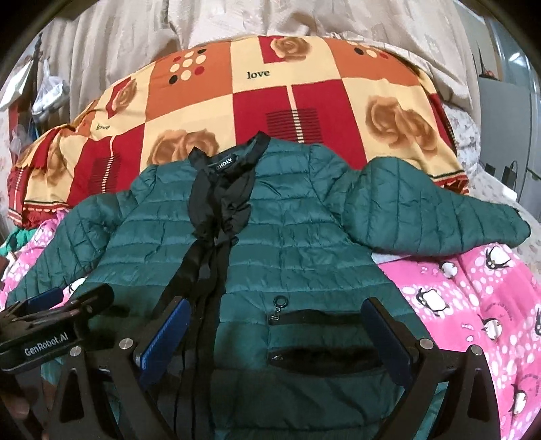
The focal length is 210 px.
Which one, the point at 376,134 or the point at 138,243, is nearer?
the point at 138,243

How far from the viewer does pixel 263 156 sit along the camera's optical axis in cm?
37.9

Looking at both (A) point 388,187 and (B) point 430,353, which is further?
(A) point 388,187

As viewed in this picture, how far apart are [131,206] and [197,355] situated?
328 mm

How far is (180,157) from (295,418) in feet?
1.68

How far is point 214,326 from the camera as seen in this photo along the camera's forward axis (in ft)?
0.55

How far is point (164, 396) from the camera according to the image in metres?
0.11

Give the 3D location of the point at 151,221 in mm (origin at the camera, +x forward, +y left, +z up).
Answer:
(324, 213, 34)

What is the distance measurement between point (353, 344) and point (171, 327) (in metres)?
0.14

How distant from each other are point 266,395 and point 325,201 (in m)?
0.30

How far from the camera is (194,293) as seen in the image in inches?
8.41

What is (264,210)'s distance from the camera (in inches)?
13.75

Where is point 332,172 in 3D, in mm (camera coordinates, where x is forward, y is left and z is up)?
(360, -111, 125)

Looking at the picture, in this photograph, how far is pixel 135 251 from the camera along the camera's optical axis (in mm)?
278

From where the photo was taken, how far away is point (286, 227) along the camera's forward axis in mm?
327

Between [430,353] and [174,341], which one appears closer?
[430,353]

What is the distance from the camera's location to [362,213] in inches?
11.52
